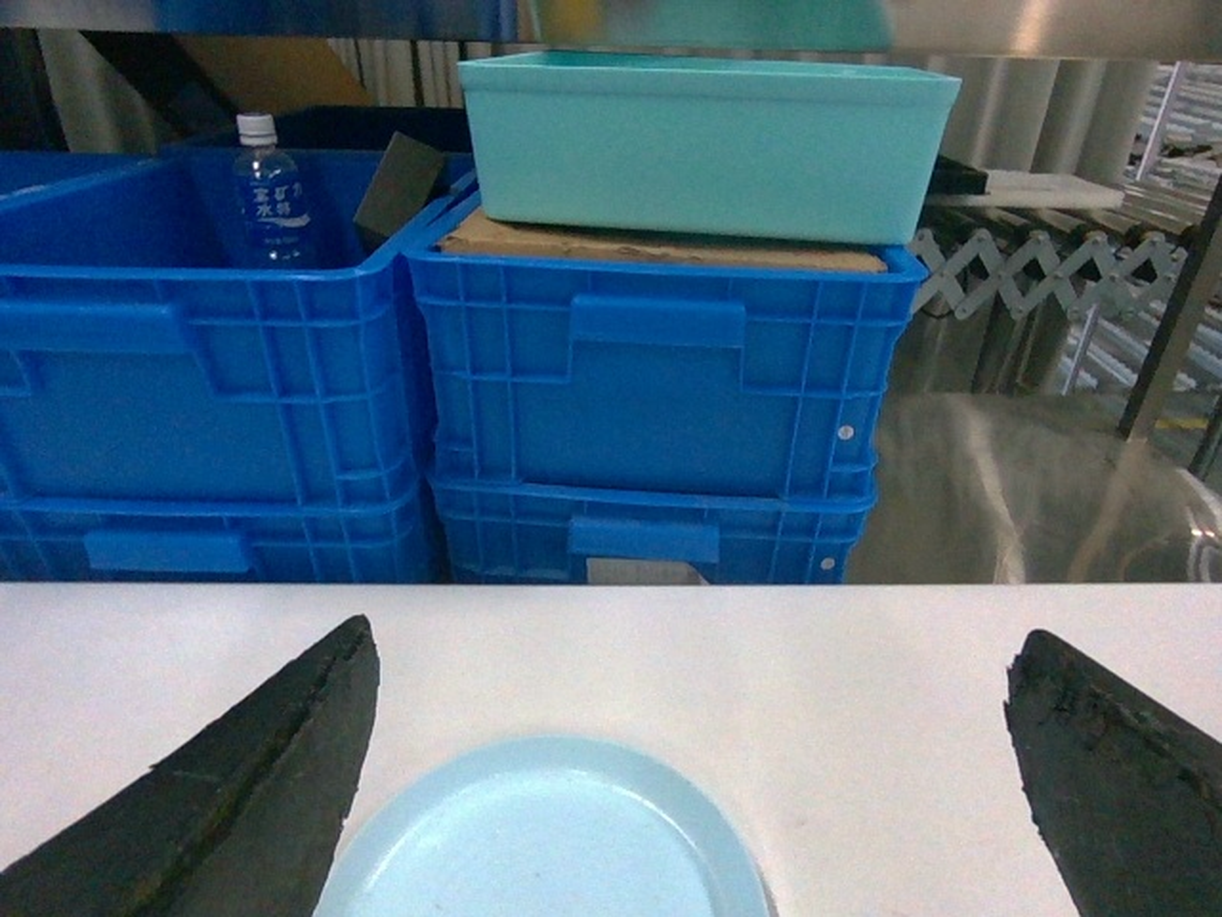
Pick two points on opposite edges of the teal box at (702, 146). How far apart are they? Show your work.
Real size ~ 29.8 cm
Endpoints: (473, 137), (936, 157)
Apparent size = sqrt((936 - 473)**2 + (157 - 137)**2) = 463 px
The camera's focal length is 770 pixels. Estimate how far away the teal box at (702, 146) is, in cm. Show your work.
Depth = focal length * real size / apparent size = 770 * 29.8 / 463 = 49.6 cm
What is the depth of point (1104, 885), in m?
0.083
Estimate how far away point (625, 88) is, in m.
0.472
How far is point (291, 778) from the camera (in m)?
0.077
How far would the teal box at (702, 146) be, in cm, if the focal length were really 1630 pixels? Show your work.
Depth = focal length * real size / apparent size = 1630 * 29.8 / 463 = 104.9 cm
